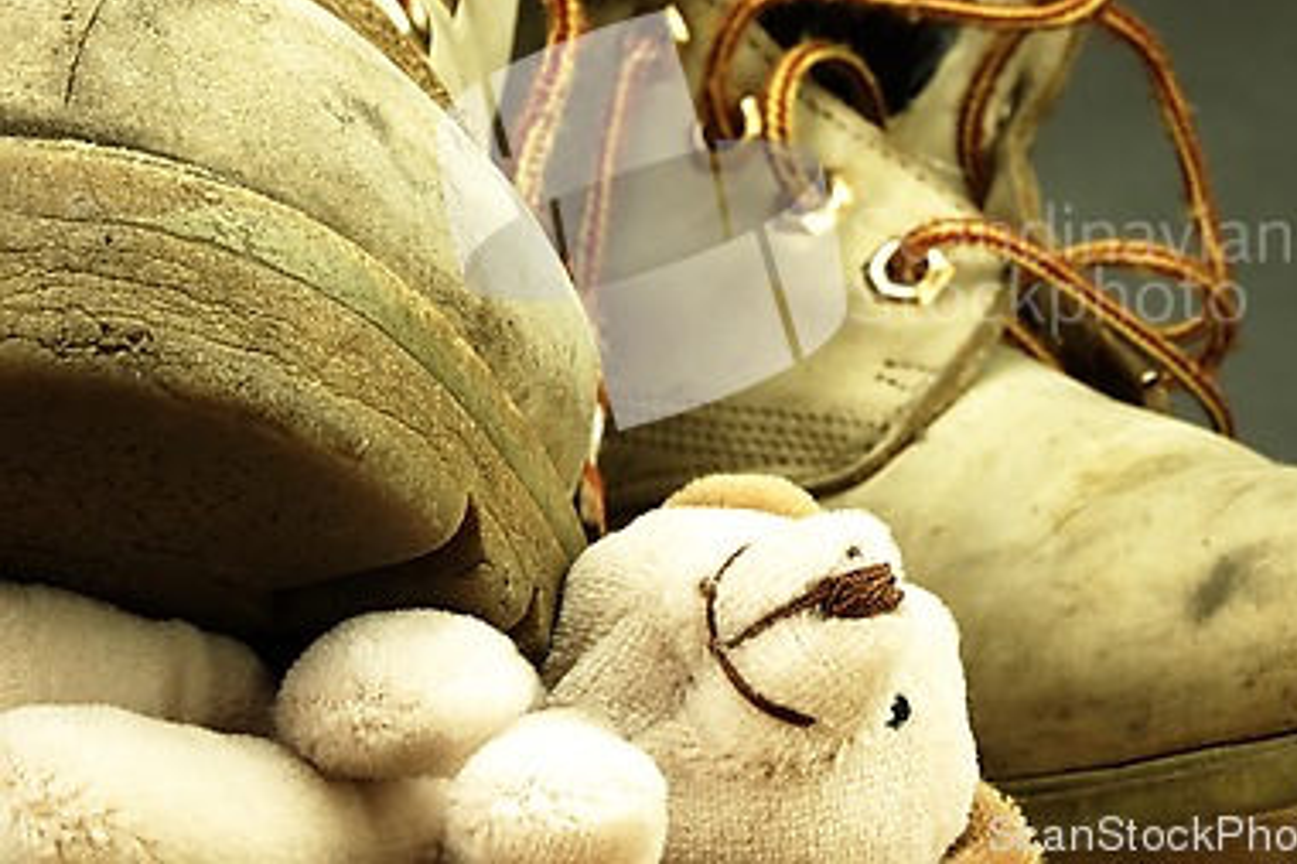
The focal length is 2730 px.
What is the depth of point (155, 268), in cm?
40.3
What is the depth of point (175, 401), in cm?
39.6
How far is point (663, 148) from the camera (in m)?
0.70
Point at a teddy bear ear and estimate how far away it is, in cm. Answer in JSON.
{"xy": [745, 496], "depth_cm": 49.2}
